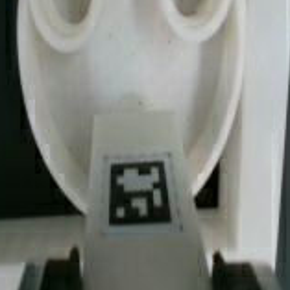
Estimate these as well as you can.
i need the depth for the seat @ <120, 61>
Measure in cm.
approx. 14.9 cm
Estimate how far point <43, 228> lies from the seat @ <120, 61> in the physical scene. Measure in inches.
approx. 2.6 in
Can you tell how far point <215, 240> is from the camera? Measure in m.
approx. 0.152 m
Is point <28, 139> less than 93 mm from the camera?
no
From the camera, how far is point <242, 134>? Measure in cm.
approx. 13.9 cm
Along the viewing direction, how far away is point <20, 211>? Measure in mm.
approx. 168 mm
